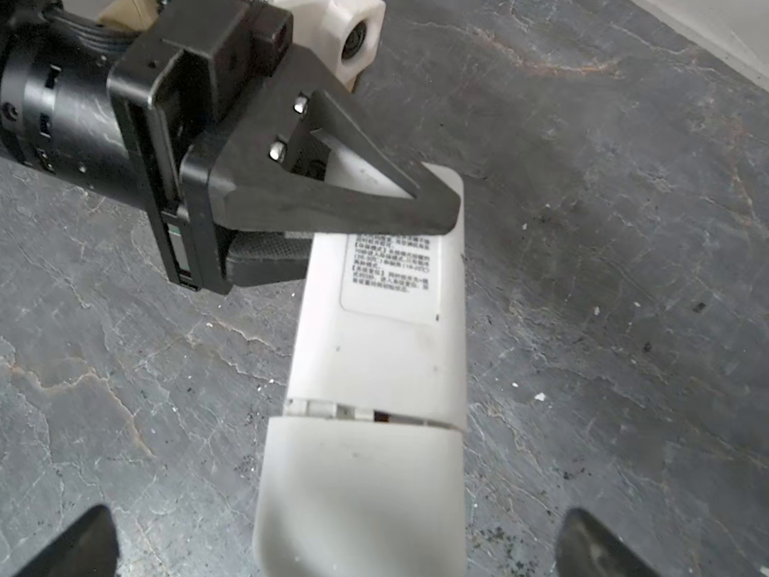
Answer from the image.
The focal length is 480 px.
Query: How should I move — left/right, up/down — so the gripper aims at the remote control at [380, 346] (m)? Answer in a sentence.
Result: The lateral and vertical move bringing the gripper in line with the remote control is 0.013 meters to the right and 0.002 meters up.
Query: Straight-line distance, gripper fingertips to the back cover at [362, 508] (m)? Answer in a sentence.
Result: The gap from the gripper tips to the back cover is around 0.027 meters.
Query: How far ahead, along the approach direction, is the remote control from the gripper fingers (m)? Answer in a sentence.
Result: Counting only the direction the gripper points, the remote control is ahead of the jaw tips by 0.053 meters.
